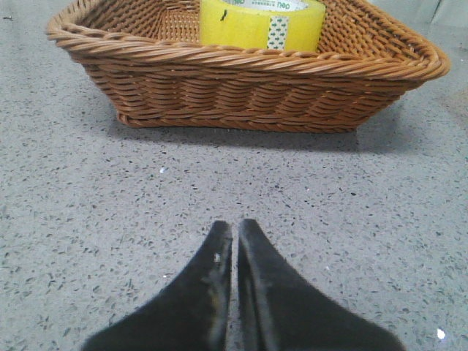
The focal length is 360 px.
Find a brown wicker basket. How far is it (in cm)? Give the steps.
Location: (249, 81)
Edges: (83, 66), (449, 66)
Apparent size = 449 - 83 = 366 px
Real size ≈ 21.2 cm
Depth = focal length × real size / apparent size = 360 × 21.2 / 366 = 20.9 cm
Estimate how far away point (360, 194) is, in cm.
21.2
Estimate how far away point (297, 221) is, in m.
0.190
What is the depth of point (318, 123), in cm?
25.3
